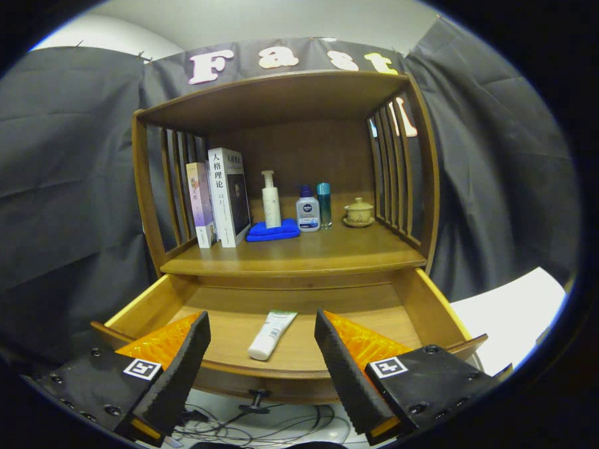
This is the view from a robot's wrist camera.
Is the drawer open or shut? The drawer is open.
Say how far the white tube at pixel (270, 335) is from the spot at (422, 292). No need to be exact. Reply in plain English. It comes to 26 cm.
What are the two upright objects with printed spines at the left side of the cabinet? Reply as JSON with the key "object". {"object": "books"}
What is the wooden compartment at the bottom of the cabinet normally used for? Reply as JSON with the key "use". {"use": "storing small items"}
